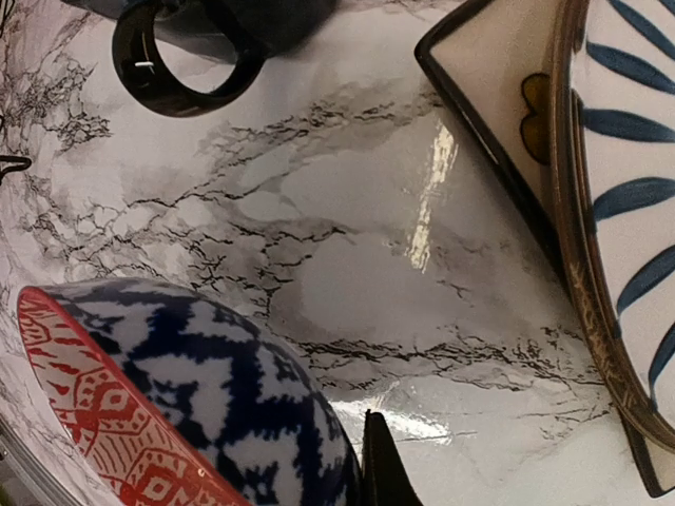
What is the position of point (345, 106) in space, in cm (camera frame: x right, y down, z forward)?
(0.7, -5.6, 13.4)

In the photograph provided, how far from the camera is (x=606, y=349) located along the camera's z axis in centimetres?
8.2

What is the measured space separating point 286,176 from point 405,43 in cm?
7.2

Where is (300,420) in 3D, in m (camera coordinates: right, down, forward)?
(-0.005, 0.033, 0.065)

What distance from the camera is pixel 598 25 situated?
7.1cm

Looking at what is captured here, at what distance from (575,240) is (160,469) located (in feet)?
0.52

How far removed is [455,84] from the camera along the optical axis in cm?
10.1

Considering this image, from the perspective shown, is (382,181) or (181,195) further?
(181,195)

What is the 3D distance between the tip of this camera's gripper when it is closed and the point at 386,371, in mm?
51

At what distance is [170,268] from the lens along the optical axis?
17.1 cm

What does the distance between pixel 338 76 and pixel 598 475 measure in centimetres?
21.1

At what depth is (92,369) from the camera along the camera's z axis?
3.96 inches

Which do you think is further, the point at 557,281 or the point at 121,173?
the point at 121,173

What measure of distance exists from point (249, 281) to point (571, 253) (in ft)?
0.41

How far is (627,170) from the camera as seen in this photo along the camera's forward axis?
0.08 meters

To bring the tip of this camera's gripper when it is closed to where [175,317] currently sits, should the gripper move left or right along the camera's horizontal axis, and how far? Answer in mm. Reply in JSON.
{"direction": "left", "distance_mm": 29}

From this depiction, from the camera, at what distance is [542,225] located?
0.10m

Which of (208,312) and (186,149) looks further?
(186,149)

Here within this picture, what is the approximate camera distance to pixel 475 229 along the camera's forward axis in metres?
0.12

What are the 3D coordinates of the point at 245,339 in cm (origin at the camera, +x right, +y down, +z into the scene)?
(-1.6, 1.8, 6.9)

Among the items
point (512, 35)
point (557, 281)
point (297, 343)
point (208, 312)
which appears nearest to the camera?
point (208, 312)

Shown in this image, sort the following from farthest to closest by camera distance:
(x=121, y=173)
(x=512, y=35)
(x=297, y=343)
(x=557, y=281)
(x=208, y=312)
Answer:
(x=121, y=173) → (x=297, y=343) → (x=557, y=281) → (x=512, y=35) → (x=208, y=312)

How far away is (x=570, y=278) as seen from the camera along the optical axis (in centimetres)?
8.4

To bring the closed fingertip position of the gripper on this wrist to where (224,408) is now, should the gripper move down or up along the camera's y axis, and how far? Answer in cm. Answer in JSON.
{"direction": "up", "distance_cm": 2.6}

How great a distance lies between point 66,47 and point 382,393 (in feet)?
1.01

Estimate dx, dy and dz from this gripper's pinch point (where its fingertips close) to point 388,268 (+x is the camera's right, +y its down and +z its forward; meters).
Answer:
(0.021, -0.045, 0.042)

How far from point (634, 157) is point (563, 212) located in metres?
0.03
